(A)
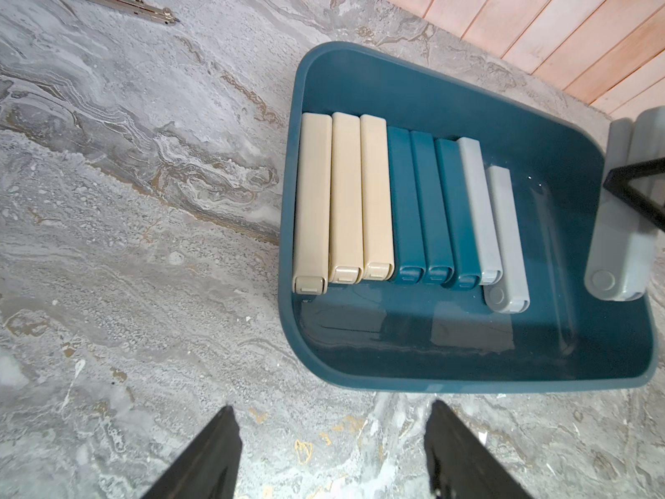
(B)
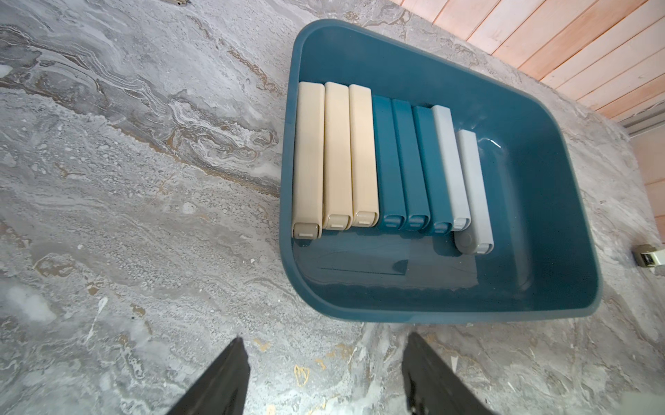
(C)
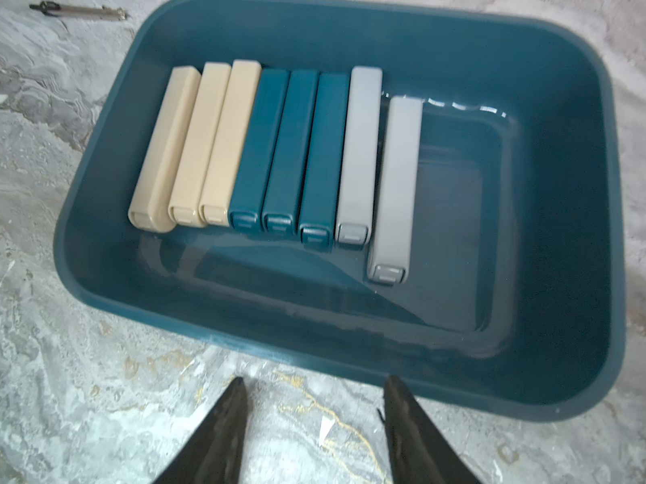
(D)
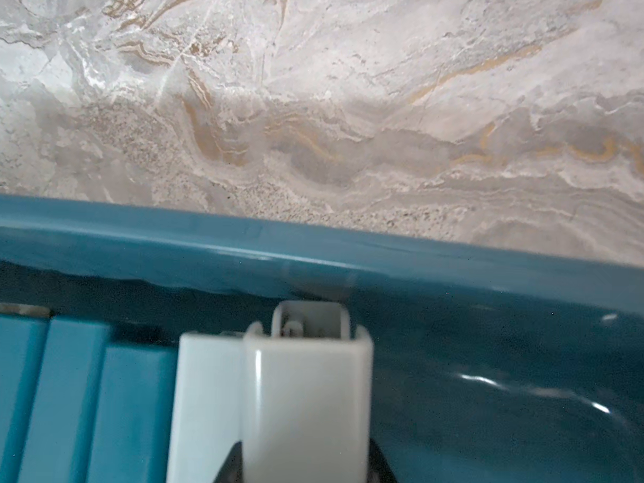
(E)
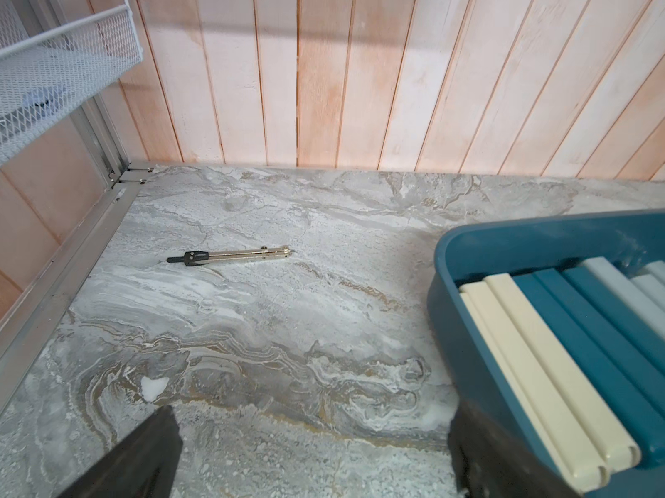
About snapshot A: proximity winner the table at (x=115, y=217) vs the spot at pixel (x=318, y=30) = the table at (x=115, y=217)
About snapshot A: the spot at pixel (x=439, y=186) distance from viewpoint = 26.6 cm
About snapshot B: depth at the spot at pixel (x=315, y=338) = 20.9 cm
